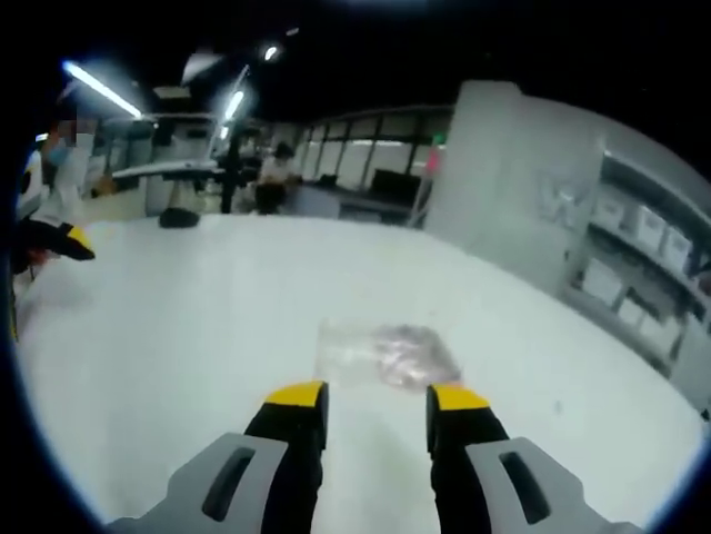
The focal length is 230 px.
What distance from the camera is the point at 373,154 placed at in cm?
399.6

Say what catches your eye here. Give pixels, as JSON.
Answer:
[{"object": "white table", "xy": [167, 334]}, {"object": "clear resealable bag", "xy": [382, 355]}, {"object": "seated person", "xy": [270, 178]}]

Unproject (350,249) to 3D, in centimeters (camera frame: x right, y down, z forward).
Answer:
(-4.4, -5.5, 50.9)

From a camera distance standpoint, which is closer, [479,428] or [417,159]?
[479,428]

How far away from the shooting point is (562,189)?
2060 mm

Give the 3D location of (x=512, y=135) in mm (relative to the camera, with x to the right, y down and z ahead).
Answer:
(1896, -1866, 2320)

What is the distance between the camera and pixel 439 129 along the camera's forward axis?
3.172 metres

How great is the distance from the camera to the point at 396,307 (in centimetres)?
31.7

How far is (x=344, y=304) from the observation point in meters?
0.289

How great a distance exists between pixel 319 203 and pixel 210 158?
1861mm

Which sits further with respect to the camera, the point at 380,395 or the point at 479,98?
the point at 479,98

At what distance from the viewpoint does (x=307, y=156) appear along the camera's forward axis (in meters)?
5.000

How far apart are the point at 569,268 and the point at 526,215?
2.859 ft

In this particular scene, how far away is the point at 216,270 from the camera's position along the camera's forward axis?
10.58 inches

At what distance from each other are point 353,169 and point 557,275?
392.4 cm

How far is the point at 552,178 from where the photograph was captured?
2121 millimetres

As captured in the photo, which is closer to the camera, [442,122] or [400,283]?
[400,283]

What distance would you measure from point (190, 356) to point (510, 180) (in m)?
3.311
